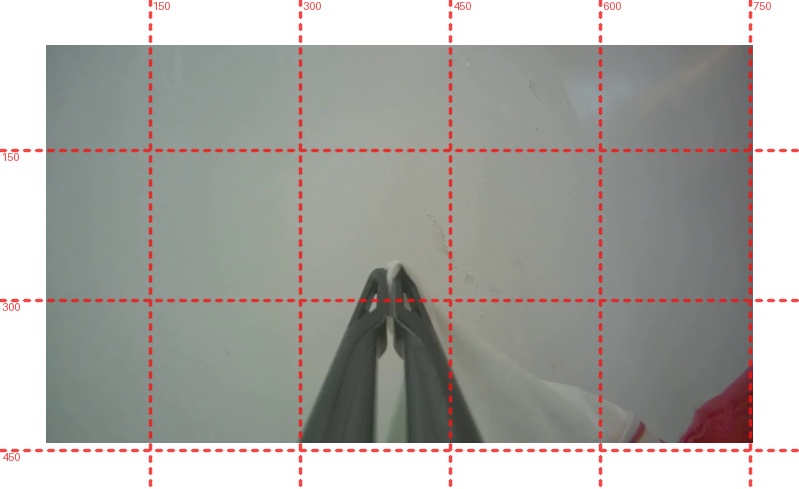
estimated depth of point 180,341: 343mm
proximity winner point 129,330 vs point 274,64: point 129,330
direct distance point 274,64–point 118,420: 548mm
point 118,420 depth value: 314mm
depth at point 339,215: 412mm
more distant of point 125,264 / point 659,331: point 659,331
